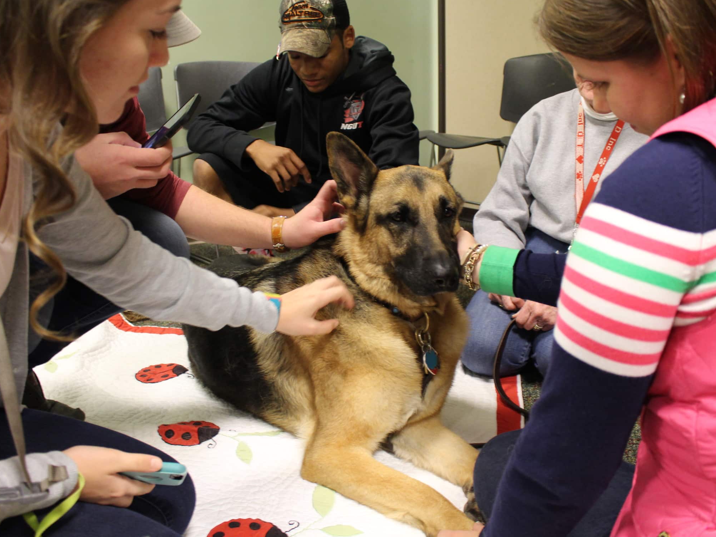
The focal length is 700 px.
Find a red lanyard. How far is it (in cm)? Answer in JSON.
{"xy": [600, 163], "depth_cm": 141.7}
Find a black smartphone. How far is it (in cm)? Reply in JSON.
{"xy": [173, 123], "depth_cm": 110.8}
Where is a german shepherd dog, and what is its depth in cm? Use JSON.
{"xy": [366, 343], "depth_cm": 118.7}
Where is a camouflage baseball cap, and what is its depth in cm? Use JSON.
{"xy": [312, 18], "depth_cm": 178.3}
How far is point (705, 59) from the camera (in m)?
0.666
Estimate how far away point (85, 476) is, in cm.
83.4
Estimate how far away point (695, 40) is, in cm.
65.3
